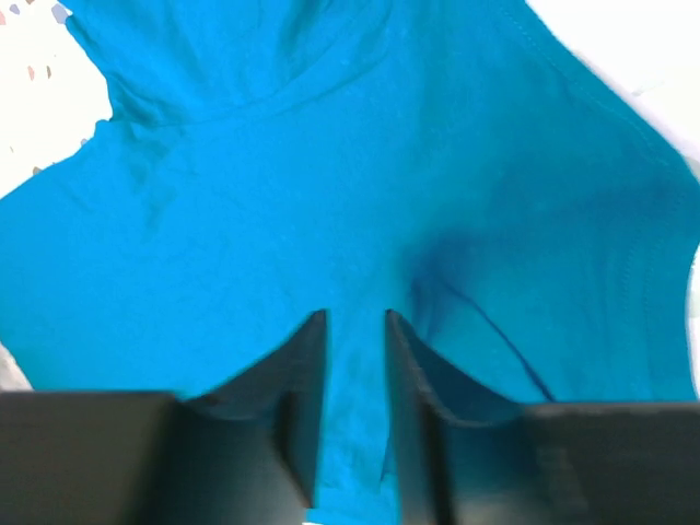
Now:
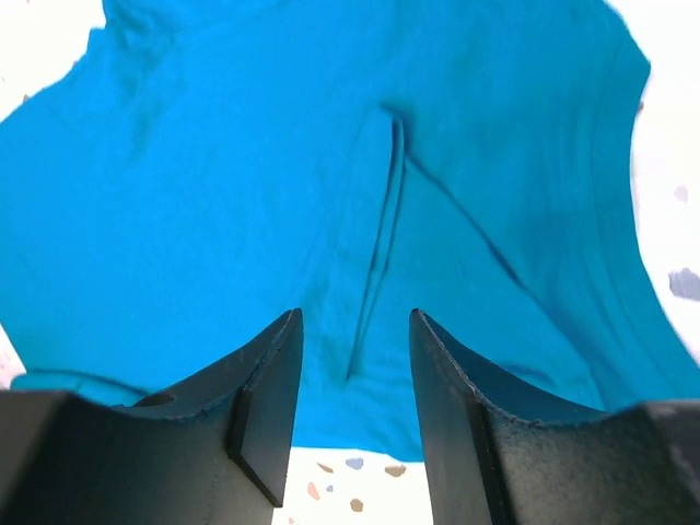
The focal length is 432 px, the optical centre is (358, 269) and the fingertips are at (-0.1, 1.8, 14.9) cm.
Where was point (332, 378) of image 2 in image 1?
[365, 485]
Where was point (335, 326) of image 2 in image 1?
[364, 437]
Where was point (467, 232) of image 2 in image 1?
[502, 352]
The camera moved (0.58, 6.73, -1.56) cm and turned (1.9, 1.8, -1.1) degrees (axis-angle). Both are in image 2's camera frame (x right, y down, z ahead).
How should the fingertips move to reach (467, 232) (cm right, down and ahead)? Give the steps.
In image 1: (502, 352)
Lens distortion: small
With the camera's turn undone = (502, 352) rotated by (-1.9, -1.8, 1.1) degrees = (486, 369)
Shift in y = 369 - 232 = 137 px
Pixels from centre = 369 - 269 = 100 px
Depth = (focal length * move down - pixels from centre * move ahead) / shift = (432 * 6.73 - 100 * (-1.56)) / 137 = (2907.36 - (-156)) / 137 = 3063.36 / 137 = 22.4 cm
Right of the camera = (x - centre x) * depth / focal length = (467 - 358) * 22.4 / 432 = 5.7 cm
Down from the camera = (y - centre y) * depth / focal length = (232 - 269) * 22.4 / 432 = -1.9 cm
Offset = (right, down, depth) - fingertips = (5.7, -1.9, 22.4) - (-0.1, 1.8, 14.9) = (5.8, -3.7, 7.5) cm
If I closed now, would that point be between the fingertips? no
